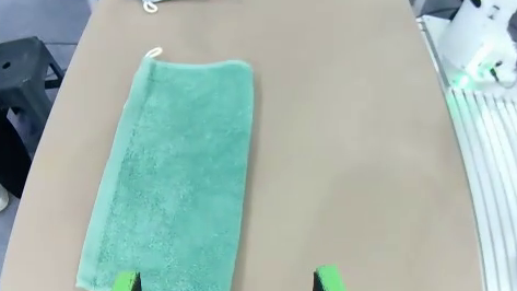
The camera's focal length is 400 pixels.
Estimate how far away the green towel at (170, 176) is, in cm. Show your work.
Physical size ≈ 18.0 cm
Edge pixels: (105, 167), (244, 188)
Size in pixels = √((244 − 105)² + (188 − 167)²) = 141 px
Distance from the camera = focal length × physical size / size in pixels = 400 × 18.0 / 141 = 51.1 cm
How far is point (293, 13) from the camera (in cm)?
64.1
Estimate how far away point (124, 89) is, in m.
0.560
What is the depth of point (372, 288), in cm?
42.0
